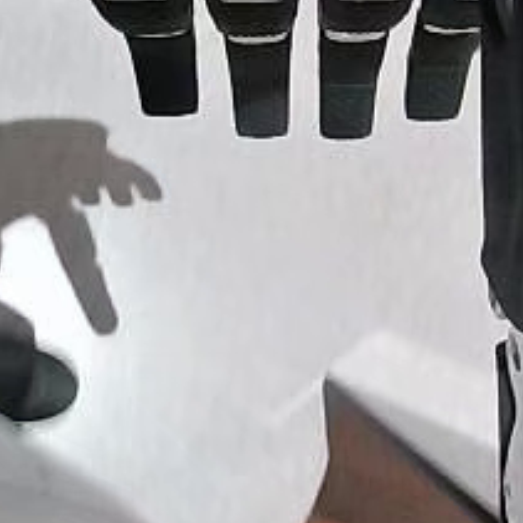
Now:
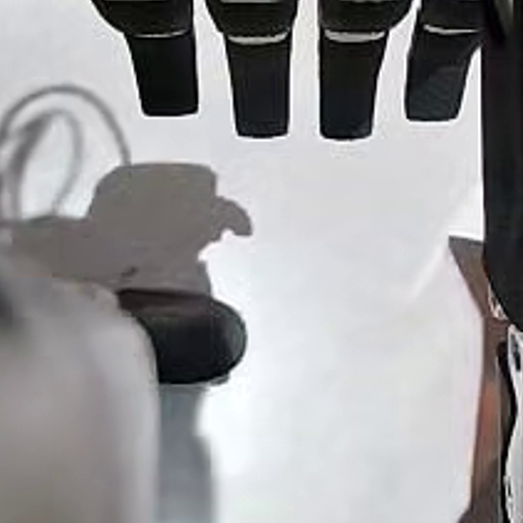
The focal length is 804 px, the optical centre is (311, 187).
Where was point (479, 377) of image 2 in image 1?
[306, 518]
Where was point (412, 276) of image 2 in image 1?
[279, 401]
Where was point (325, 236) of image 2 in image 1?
[213, 340]
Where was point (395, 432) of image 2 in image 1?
out of view
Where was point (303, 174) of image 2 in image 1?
[212, 274]
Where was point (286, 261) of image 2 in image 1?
[168, 352]
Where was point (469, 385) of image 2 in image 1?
[296, 522]
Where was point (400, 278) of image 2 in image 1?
[269, 400]
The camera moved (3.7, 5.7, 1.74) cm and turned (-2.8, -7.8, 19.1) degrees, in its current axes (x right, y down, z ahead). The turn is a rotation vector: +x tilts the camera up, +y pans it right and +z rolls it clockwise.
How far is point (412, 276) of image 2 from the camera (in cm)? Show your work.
Match in image 1: (279, 401)
Lens distortion: small
Corrected for the turn = (279, 401) rotated by (2.8, 7.8, -19.1) degrees = (452, 343)
Parallax in y = 343 - 276 = 67 px
Pixels from centre = 343 - 187 = 156 px
Depth = (focal length × move down - pixels from centre × move ahead) / parallax = (804 × 5.7 - 156 × 1.74) / 67 = (4582.8 - 271.44) / 67 = 4311.36 / 67 = 64.3 cm
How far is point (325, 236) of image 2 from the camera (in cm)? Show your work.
Match in image 1: (213, 340)
Lens distortion: small
Corrected for the turn = (213, 340) rotated by (2.8, 7.8, -19.1) degrees = (370, 305)
Parallax in y = 305 - 236 = 69 px
Pixels from centre = 305 - 187 = 118 px
Depth = (focal length × move down - pixels from centre × move ahead) / parallax = (804 × 5.7 - 118 × 1.74) / 69 = (4582.8 - 205.32) / 69 = 4377.48 / 69 = 63.4 cm
